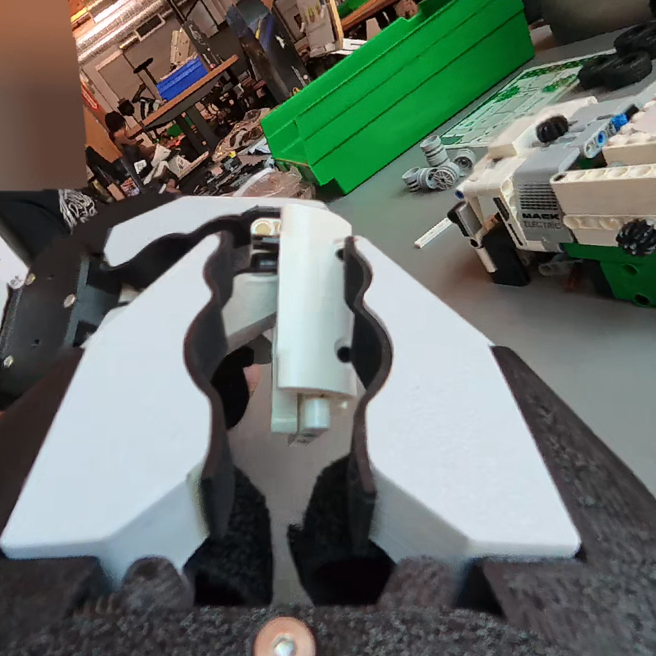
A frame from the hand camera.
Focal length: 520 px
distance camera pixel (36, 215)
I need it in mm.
Roughly 925 mm from the viewpoint.
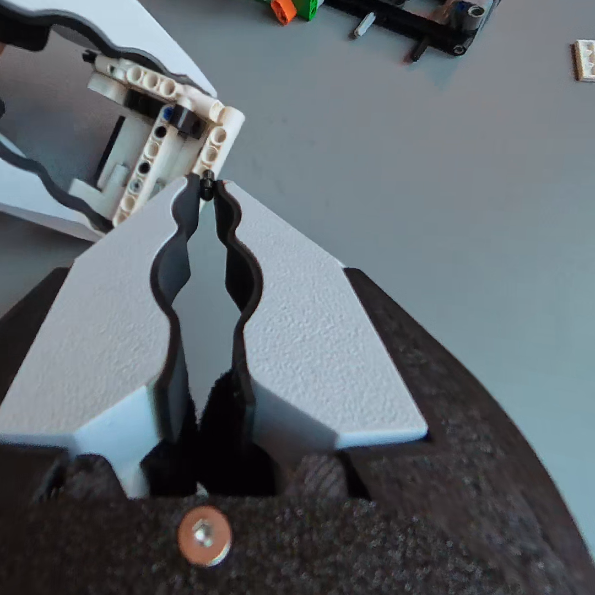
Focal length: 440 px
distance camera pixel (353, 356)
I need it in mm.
Roughly 81 mm from the viewpoint.
